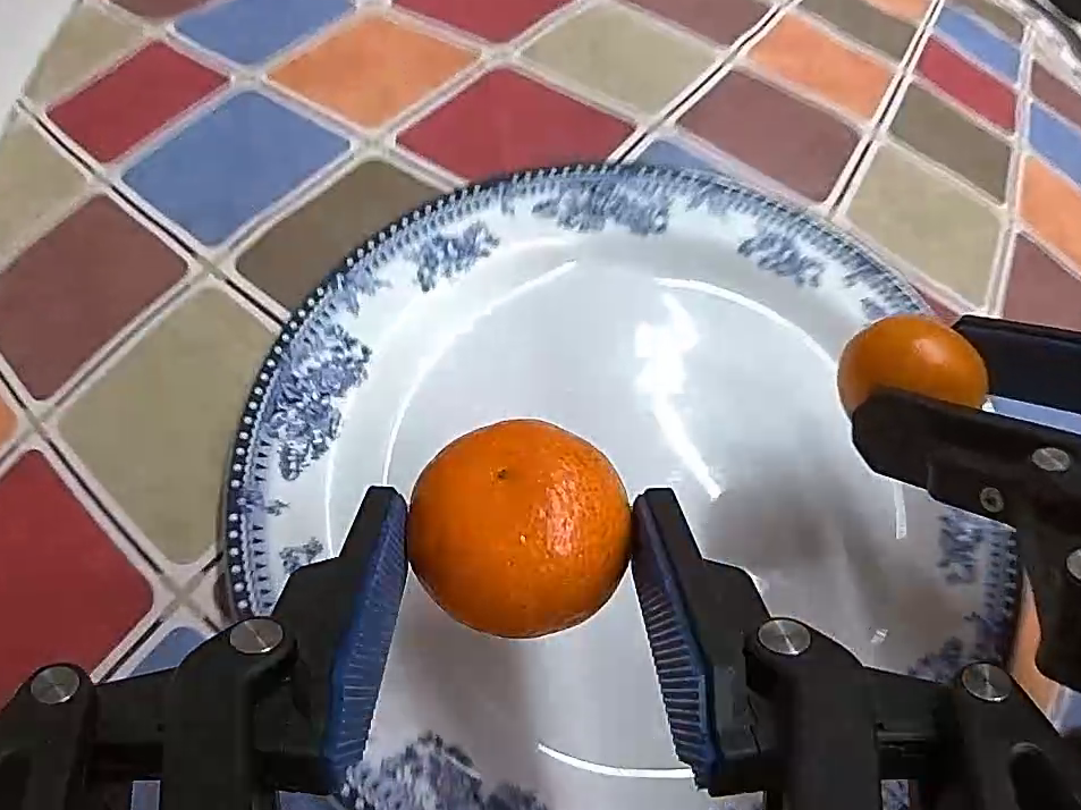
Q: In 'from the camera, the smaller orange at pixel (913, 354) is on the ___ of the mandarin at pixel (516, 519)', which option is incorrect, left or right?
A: left
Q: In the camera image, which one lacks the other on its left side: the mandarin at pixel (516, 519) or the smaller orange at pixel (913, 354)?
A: the mandarin
